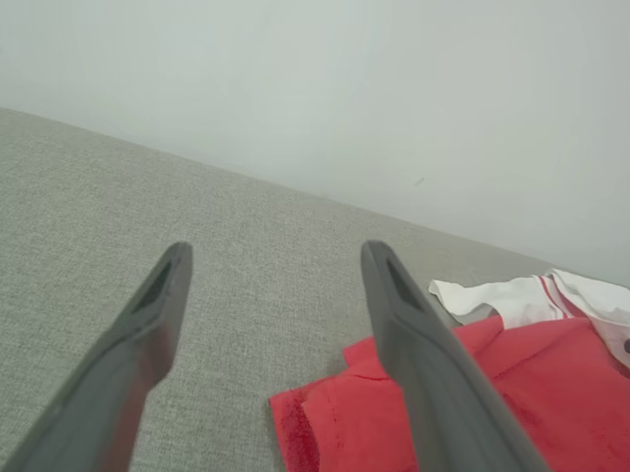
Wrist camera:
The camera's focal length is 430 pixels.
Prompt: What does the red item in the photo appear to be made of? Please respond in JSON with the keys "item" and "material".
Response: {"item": "red item", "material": "fabric"}

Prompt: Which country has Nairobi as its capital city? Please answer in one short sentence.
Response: Nairobi is the capital city of Kenya.

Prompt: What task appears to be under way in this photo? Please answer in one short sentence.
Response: A gripper appears to be handling or preparing to pick up pieces of cloth.

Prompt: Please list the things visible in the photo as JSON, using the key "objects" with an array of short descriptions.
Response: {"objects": ["two gripper fingers", "red cloth item", "white cloth item with red trim", "grey textured surface", "plain pale wall"]}

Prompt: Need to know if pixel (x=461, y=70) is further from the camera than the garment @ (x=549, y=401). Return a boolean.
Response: true

